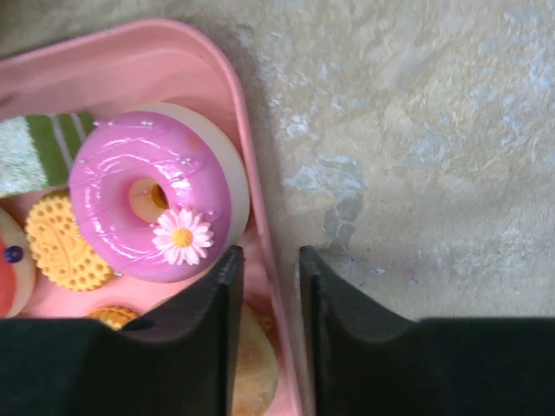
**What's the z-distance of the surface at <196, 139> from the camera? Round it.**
13cm

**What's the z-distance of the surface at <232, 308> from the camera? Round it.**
10cm

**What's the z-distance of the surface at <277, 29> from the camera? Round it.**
14cm

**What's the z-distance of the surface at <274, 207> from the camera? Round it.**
16cm

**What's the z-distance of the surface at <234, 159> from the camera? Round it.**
14cm

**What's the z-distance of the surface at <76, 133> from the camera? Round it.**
15cm

